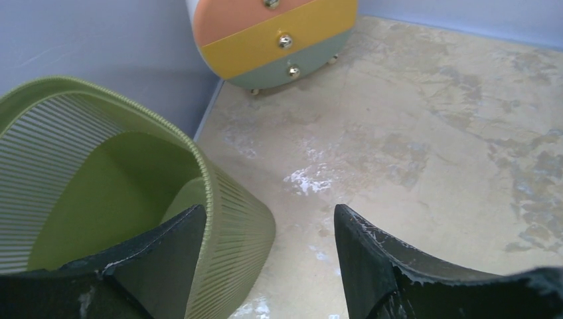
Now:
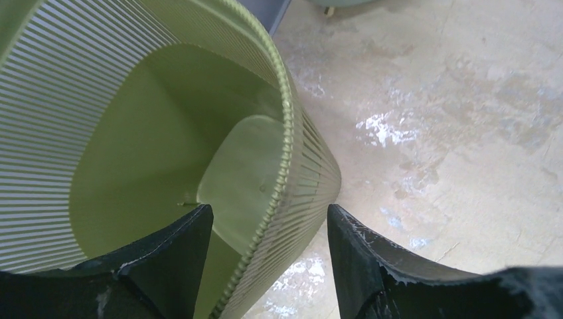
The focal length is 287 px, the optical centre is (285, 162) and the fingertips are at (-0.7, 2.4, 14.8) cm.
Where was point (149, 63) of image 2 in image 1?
[105, 146]
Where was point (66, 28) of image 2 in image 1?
[37, 131]
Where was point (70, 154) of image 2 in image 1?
[31, 225]
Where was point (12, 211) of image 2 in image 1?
out of view
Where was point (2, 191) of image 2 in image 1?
out of view
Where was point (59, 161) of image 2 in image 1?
[21, 231]
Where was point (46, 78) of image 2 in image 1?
[18, 164]
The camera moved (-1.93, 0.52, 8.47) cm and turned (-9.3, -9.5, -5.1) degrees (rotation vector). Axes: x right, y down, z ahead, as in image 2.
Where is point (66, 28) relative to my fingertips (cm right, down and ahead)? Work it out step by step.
Same point in image 1: (37, 131)
Lens distortion: small
Without the rotation = (37, 131) rotated by (9.3, 9.5, 5.1) degrees = (109, 71)
Disparity in x = 109 - 66 = 43 px
Pixels from centre = 109 - 285 = -176 px
Depth = (focal length * move right - pixels from centre * move ahead) / disparity = (287 * (-1.93) - (-176) * 8.47) / 43 = (-553.91 - (-1490.72)) / 43 = 936.81 / 43 = 21.8 cm
Right of the camera: about -16.9 cm
Down from the camera: about -10.3 cm
From the fingertips = (right, down, depth) - fingertips = (-16.9, -10.3, 21.8) - (-0.7, 2.4, 14.8) = (-16.2, -12.7, 7.0) cm
Between the fingers? no
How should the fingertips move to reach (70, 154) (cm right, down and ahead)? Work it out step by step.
Same point in image 1: (31, 225)
Lens distortion: small
Without the rotation = (31, 225) rotated by (9.3, 9.5, 5.1) degrees = (107, 155)
Disparity in x = 107 - 70 = 37 px
Pixels from centre = 107 - 285 = -178 px
Depth = (focal length * move right - pixels from centre * move ahead) / disparity = (287 * (-1.93) - (-178) * 8.47) / 37 = (-553.91 - (-1507.66)) / 37 = 953.75 / 37 = 25.8 cm
Right of the camera: about -19.7 cm
Down from the camera: about -0.7 cm
From the fingertips = (right, down, depth) - fingertips = (-19.7, -0.7, 25.8) - (-0.7, 2.4, 14.8) = (-19.0, -3.1, 11.0) cm
Between the fingers? no
